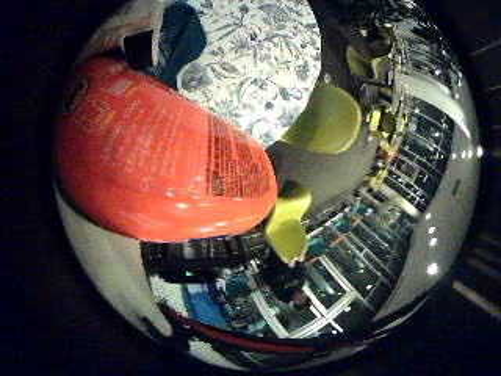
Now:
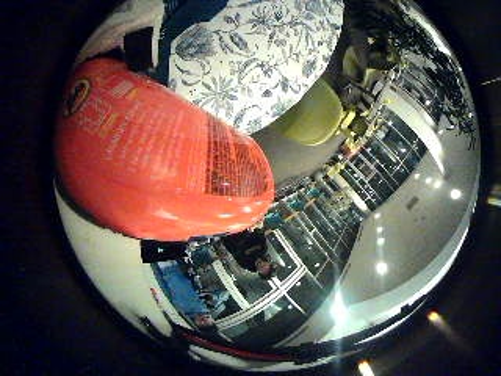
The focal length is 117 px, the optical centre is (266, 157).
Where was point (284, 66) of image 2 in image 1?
[277, 77]
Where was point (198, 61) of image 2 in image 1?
[200, 91]
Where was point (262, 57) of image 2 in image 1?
[253, 74]
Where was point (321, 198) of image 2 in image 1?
[370, 214]
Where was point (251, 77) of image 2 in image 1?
[249, 94]
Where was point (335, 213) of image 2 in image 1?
[386, 228]
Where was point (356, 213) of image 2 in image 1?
[408, 221]
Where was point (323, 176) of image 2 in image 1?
[367, 189]
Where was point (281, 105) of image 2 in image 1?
[288, 114]
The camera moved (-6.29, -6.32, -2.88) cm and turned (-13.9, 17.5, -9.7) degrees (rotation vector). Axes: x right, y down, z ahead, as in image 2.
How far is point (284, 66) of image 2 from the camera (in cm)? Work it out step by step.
Match in image 1: (277, 77)
Lens distortion: too large to triangulate
Depth by eye ≈ 30.4 cm
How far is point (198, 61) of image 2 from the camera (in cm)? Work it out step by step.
Match in image 1: (200, 91)
Lens distortion: too large to triangulate
Depth by eye ≈ 18.5 cm
